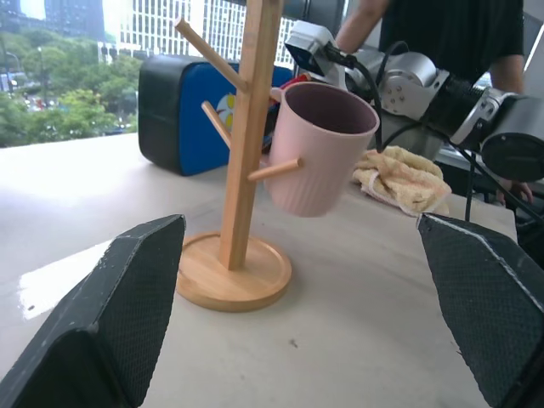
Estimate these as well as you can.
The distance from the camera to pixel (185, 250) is 0.329 m.
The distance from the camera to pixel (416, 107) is 0.336 m.
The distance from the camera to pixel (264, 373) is 0.230 m.
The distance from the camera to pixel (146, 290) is 0.072 m.
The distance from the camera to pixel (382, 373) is 0.248 m.
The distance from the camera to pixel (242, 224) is 0.297 m.
